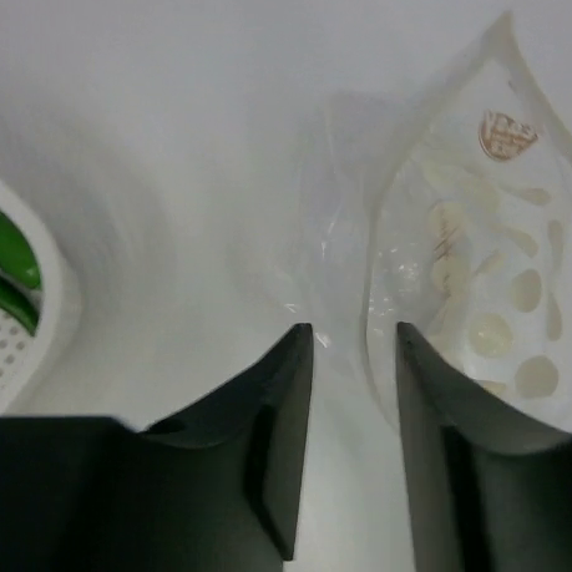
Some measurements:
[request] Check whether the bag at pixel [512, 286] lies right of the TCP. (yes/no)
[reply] yes
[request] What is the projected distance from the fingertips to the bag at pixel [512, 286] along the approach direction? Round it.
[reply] 15 cm
